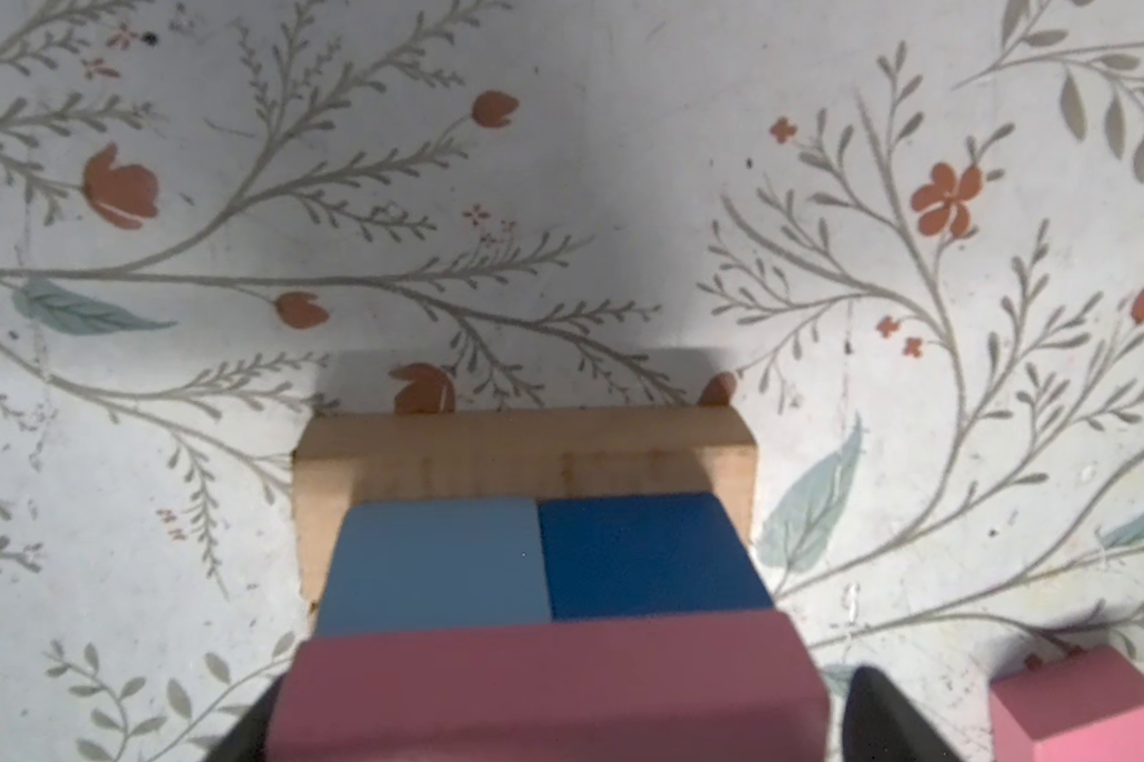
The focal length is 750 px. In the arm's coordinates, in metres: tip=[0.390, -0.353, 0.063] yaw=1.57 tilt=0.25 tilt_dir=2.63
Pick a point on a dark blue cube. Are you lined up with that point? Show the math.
Dark blue cube: at (646, 553)
Spot straight below the gripper: (571, 719)
Gap right in the image ~ 0.013 m
Gap up in the image ~ 0.011 m
Image right, in the arm's axes = (cos(yaw), sin(yaw)) = (cos(1.57), sin(1.57)) = (0.001, 1.000)
Image up, in the arm's axes = (-sin(yaw), cos(yaw)) = (-1.000, 0.001)
Move = gap right * image right + gap up * image up = 0.013 * (0.001, 1.000) + 0.011 * (-1.000, 0.001) = (-0.011, 0.013) m
New position = tip + move = (0.390, -0.353) + (-0.011, 0.013) = (0.379, -0.340) m
Distance to move = sqrt((-0.011)**2 + 0.013**2) = 0.017 m
Lined up (within 0.02 m)? 0.017 < 0.02, so yes
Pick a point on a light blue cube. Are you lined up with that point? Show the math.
Light blue cube: at (433, 564)
Spot straight below the gripper: (571, 719)
Gap right in the image ~ -0.017 m
Gap up in the image ~ 0.012 m
Image right, in the arm's axes = (cos(yaw), sin(yaw)) = (cos(1.57), sin(1.57)) = (0.001, 1.000)
Image up, in the arm's axes = (-sin(yaw), cos(yaw)) = (-1.000, 0.001)
Move = gap right * image right + gap up * image up = -0.017 * (0.001, 1.000) + 0.012 * (-1.000, 0.001) = (-0.012, -0.017) m
New position = tip + move = (0.390, -0.353) + (-0.012, -0.017) = (0.378, -0.370) m
Distance to move = sqrt((-0.012)**2 + (-0.017)**2) = 0.021 m
Lined up (within 0.02 m)? 0.021 >= 0.02, so no
